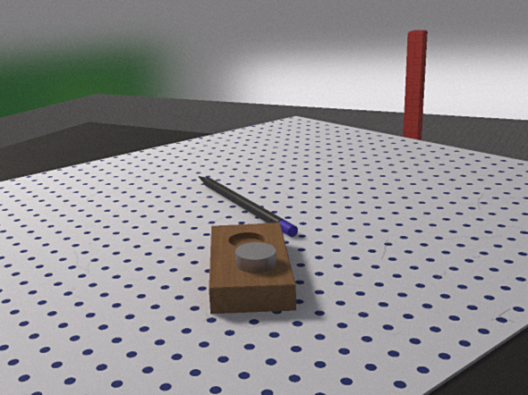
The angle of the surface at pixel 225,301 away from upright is 0 degrees.
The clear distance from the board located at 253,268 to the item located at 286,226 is 0.009m.
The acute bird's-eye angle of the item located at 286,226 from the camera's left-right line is 59 degrees.
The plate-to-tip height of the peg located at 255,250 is 0.007m.
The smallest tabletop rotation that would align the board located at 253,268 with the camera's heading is 3 degrees.
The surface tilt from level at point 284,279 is 0 degrees.
